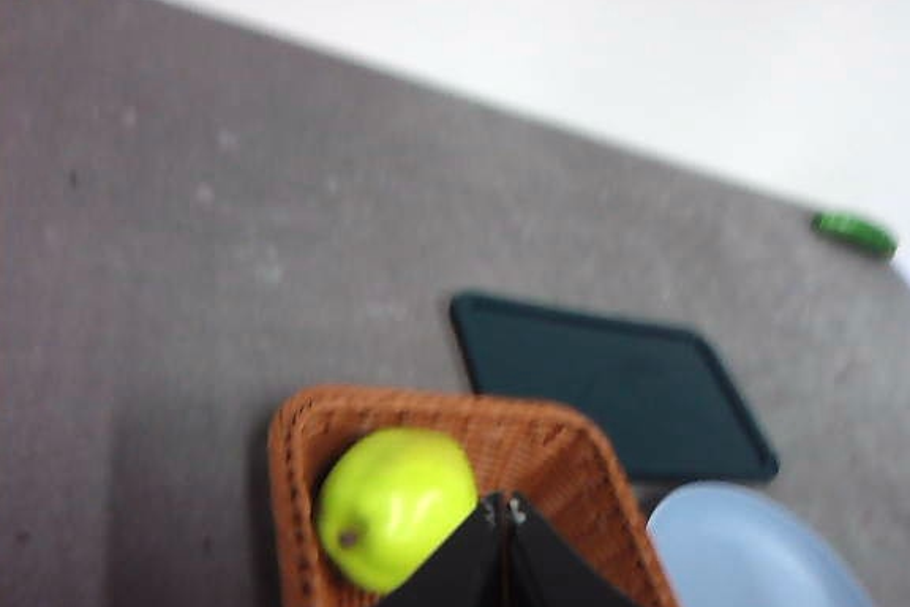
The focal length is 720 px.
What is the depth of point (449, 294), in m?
0.552
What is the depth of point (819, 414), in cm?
69.7
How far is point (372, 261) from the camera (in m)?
0.535
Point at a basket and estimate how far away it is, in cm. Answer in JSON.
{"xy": [541, 449], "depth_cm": 42.7}
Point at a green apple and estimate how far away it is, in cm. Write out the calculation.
Pixel: (400, 490)
Endpoints: (334, 558), (452, 440)
Span in pixels = √((452 − 334)² + (558 − 440)²) = 167 px
Actual span ≈ 7.7 cm
Distance = focal length × actual span ÷ span in pixels = 720 × 7.7 ÷ 167 = 33.2 cm
